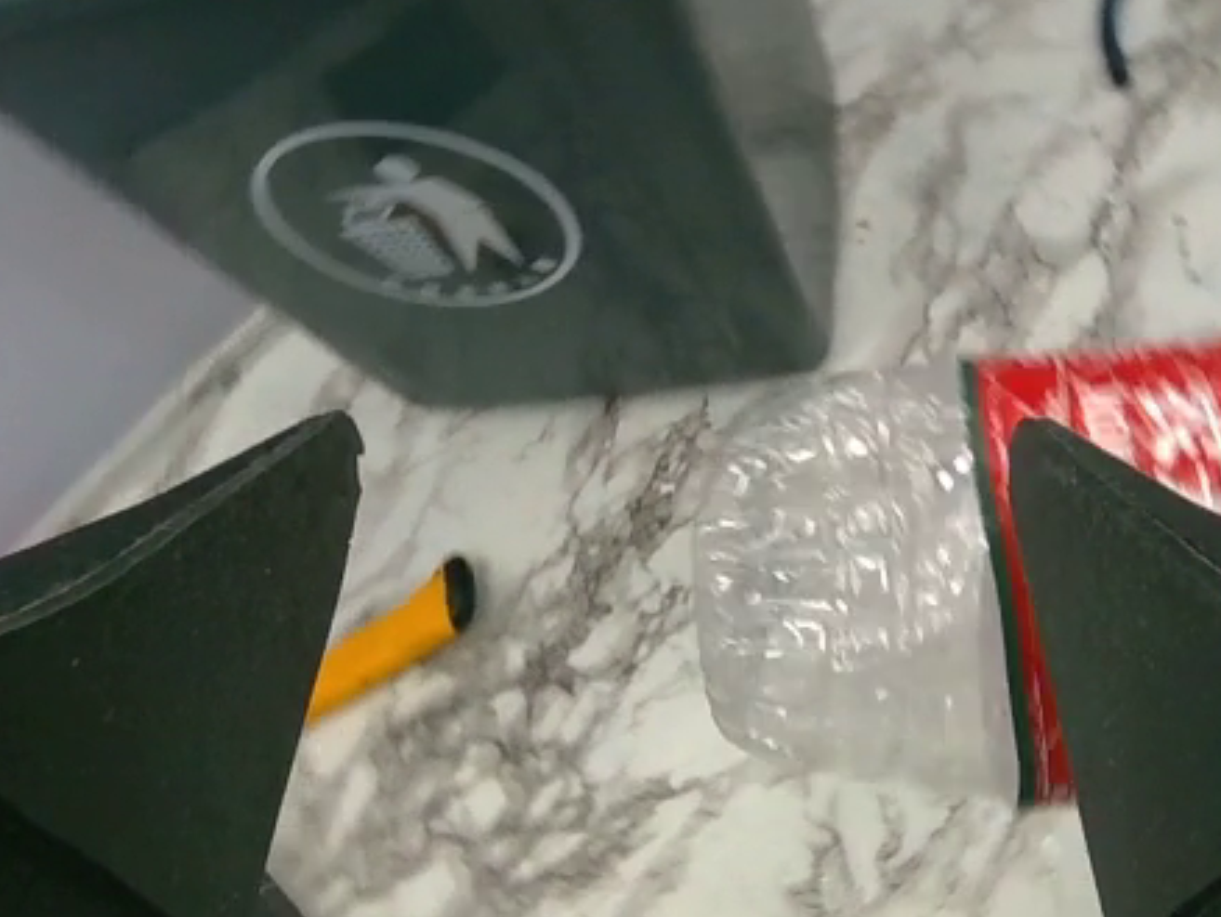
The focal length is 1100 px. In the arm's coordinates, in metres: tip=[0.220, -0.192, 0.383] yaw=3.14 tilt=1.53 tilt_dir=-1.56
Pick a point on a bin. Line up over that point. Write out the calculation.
Bin: at (489, 110)
Going straight down, the gripper lands at: (986, 891)
Error right in the image ≈ -0.115 m
Error up in the image ≈ 0.216 m
Image right, in the arm's axes = (cos(yaw), sin(yaw)) = (cos(3.14), sin(3.14)) = (-1.000, 0.002)
Image up, in the arm's axes = (-sin(yaw), cos(yaw)) = (-0.002, -1.000)
Move = error right × image right + error up × image up = -0.115 × (-1.000, 0.002) + 0.216 × (-0.002, -1.000) = (0.115, -0.216) m
New position = tip + move = (0.220, -0.192) + (0.115, -0.216) = (0.335, -0.408) m
Distance to move = √(0.115² + (-0.216)²) = 0.245 m
Already lined up (within 0.02 m)? 0.245 ≥ 0.02, so no
